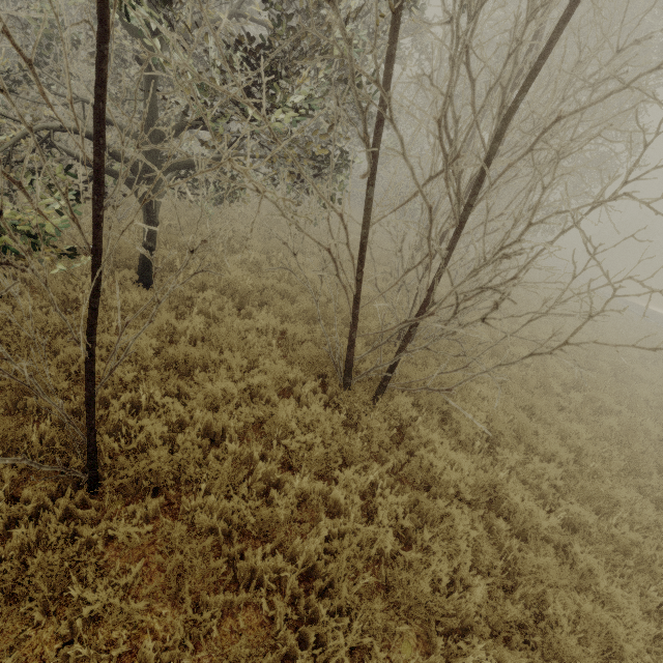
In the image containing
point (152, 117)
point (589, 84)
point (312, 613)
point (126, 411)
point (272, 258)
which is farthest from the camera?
point (272, 258)

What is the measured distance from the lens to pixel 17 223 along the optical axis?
12.5ft

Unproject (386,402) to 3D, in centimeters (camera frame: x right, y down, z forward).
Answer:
(97, 125, 582)

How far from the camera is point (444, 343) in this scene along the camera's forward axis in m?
9.17

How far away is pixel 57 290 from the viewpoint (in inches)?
230

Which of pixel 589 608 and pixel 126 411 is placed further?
pixel 126 411

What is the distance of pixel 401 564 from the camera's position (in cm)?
390

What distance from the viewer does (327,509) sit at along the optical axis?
4.41 metres

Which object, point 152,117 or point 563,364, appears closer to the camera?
point 152,117

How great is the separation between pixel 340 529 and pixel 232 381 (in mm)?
2711

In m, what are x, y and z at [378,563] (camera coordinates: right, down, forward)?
(0.57, 2.80, 4.01)

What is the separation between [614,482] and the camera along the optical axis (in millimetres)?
5719

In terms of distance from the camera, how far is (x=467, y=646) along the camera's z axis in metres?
3.19

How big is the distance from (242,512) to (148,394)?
226 centimetres

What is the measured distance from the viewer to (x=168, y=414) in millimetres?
4945

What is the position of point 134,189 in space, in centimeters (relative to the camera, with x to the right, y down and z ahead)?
(-186, -134, 312)

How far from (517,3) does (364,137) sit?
1867cm

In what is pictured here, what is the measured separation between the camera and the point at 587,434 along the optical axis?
686 cm

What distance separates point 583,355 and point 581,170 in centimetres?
1106

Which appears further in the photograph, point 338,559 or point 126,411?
point 126,411

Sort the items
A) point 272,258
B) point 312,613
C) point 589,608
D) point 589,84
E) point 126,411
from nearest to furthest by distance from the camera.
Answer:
point 312,613, point 589,608, point 126,411, point 589,84, point 272,258

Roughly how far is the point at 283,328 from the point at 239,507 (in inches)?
171
